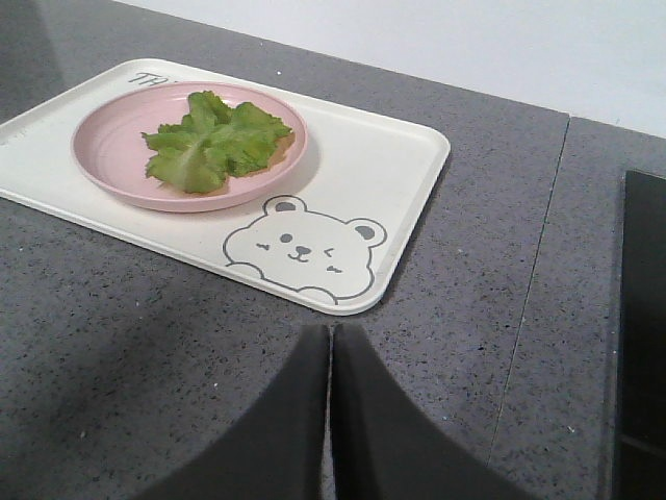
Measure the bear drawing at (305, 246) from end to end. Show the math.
Physical span ≈ 10.3 cm
Edge pixels: (243, 228), (369, 266)
Apparent span = √((369 − 243)² + (266 − 228)²) = 132 px
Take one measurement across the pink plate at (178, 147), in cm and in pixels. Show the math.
Physical span ≈ 19.2 cm
Edge pixels: (73, 147), (305, 147)
Apparent span = 305 − 73 = 232 px
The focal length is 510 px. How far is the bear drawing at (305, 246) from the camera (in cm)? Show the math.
Depth = focal length × physical span / apparent span = 510 × 10.3 / 132 = 39.8 cm
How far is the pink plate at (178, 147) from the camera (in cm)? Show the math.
Depth = focal length × physical span / apparent span = 510 × 19.2 / 232 = 42.2 cm
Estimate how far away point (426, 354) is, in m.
0.326
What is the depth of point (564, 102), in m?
0.604
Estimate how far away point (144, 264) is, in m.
0.365
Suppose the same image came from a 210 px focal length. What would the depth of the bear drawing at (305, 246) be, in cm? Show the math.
Depth = focal length × physical span / apparent span = 210 × 10.3 / 132 = 16.4 cm
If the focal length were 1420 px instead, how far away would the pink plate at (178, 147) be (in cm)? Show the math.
Depth = focal length × physical span / apparent span = 1420 × 19.2 / 232 = 117.5 cm
